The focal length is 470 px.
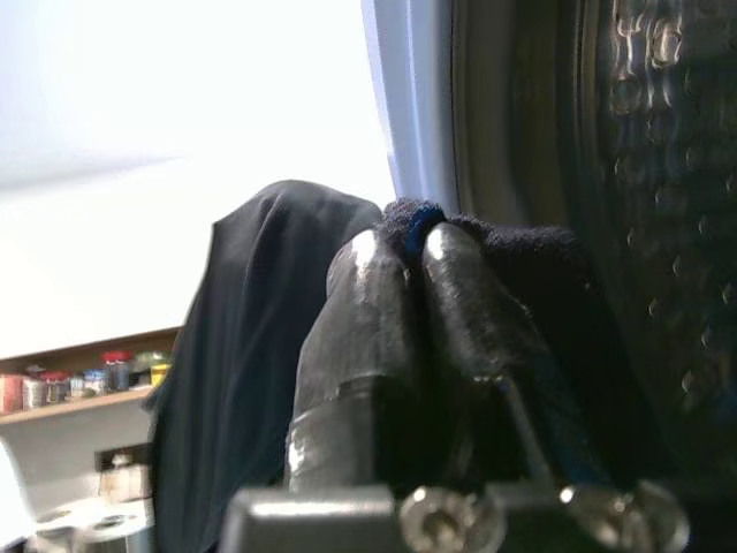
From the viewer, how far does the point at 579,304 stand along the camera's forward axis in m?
0.10

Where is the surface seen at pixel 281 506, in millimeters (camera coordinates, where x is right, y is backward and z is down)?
(-11, -59, 30)

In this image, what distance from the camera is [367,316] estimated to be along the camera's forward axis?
6.5 cm

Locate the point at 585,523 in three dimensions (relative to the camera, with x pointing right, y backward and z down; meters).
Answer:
(0.026, -0.055, 0.031)

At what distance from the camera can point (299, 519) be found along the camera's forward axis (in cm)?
5.8

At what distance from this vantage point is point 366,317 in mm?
65

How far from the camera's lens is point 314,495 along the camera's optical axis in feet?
0.20

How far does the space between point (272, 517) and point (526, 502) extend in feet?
0.10

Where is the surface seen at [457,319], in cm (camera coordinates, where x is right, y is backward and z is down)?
(1.2, -6.4, 0.7)

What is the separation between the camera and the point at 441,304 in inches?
2.64

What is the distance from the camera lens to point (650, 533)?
0.178 ft

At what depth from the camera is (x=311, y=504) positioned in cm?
5.9

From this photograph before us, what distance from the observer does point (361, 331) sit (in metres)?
0.06
